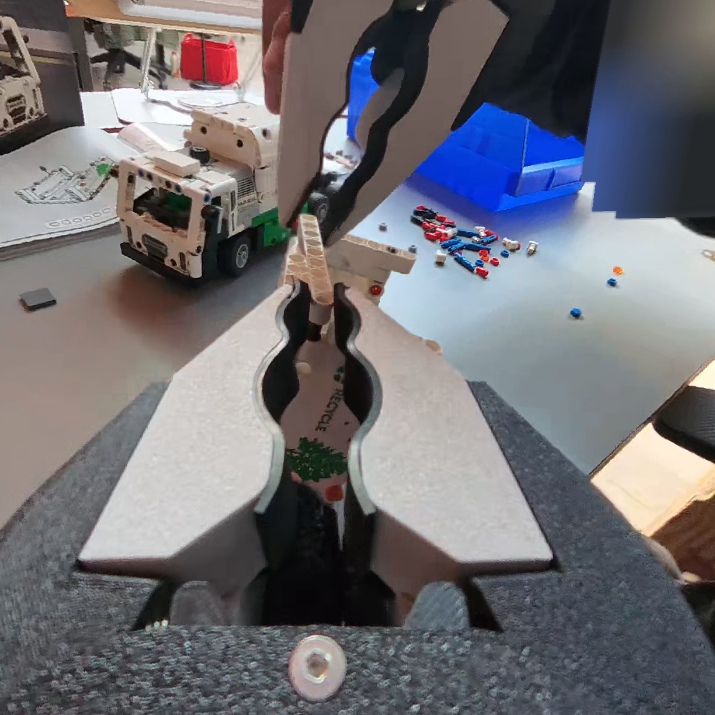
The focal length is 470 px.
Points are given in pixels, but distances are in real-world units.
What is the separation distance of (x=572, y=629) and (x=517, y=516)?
0.62 inches

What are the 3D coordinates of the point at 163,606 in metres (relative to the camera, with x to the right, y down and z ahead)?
(-0.025, 0.032, 0.060)

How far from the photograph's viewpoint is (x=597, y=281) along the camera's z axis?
0.43 meters

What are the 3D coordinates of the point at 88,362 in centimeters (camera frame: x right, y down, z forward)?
(-15.0, 0.2, 25.1)

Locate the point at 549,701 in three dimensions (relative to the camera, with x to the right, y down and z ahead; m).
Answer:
(0.019, 0.034, 0.050)

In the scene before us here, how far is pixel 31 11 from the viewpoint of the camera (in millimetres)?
381

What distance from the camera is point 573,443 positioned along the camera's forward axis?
27.5cm

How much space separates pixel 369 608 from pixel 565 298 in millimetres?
315

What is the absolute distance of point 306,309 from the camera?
13.4 centimetres

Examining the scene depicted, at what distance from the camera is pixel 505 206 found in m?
0.52

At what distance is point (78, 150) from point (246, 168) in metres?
0.23

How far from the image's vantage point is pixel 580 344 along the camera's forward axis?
35.3 centimetres

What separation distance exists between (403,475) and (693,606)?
34.9 centimetres

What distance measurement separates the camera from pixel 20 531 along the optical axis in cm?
6.5

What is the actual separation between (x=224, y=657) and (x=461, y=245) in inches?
16.50

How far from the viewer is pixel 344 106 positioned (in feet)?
0.53

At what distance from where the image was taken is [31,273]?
0.30 metres
